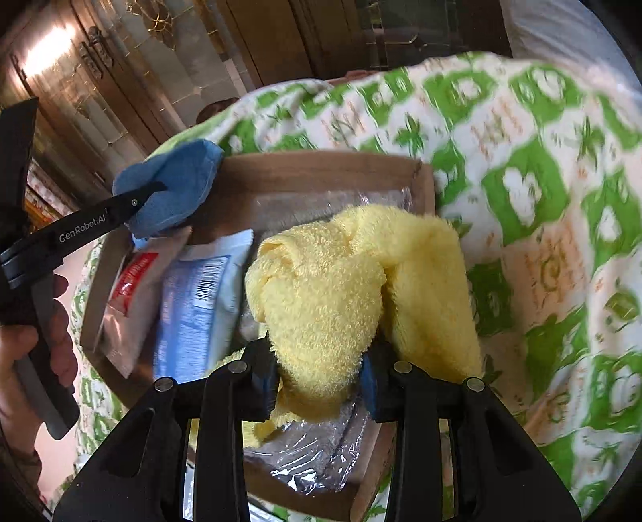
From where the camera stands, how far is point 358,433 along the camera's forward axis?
11.0cm

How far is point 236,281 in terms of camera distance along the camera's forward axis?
0.133 metres

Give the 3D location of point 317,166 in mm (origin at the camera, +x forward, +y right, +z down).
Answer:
(140, -1, -58)

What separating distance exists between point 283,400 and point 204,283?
0.082m

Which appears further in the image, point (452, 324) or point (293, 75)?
point (293, 75)

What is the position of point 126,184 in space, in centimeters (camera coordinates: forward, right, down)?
(13.3, -13.9, -5.7)

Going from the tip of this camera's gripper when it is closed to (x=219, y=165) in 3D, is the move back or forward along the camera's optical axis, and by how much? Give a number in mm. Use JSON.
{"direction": "forward", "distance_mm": 27}

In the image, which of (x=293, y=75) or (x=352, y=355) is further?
(x=293, y=75)

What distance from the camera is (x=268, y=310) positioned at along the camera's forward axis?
85 millimetres

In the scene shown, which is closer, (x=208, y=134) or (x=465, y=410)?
(x=465, y=410)

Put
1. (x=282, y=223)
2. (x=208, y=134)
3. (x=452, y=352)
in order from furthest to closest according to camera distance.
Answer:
(x=208, y=134), (x=282, y=223), (x=452, y=352)

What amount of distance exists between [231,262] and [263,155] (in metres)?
0.071

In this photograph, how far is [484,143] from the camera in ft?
0.306

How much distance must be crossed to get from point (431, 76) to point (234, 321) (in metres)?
0.189

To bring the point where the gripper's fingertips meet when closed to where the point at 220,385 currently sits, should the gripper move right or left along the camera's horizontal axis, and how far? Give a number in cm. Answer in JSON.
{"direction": "left", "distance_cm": 3.1}

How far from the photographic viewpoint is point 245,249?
0.451ft

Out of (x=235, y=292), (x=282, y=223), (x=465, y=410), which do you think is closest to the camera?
(x=465, y=410)

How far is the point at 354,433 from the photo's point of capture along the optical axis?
11.1 cm

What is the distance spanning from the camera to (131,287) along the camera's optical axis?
0.500 feet

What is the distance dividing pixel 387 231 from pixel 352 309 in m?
0.031

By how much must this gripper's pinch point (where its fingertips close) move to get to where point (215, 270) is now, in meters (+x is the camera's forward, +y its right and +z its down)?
(0.005, -0.060, -0.032)

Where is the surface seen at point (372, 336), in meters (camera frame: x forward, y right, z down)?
(0.086, 0.020, 0.026)

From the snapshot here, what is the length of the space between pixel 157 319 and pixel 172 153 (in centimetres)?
12.5

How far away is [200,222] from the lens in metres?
0.179

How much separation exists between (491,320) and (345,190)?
107mm

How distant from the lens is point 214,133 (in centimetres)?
18.4

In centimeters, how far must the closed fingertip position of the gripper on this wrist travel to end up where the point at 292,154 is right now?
10.3
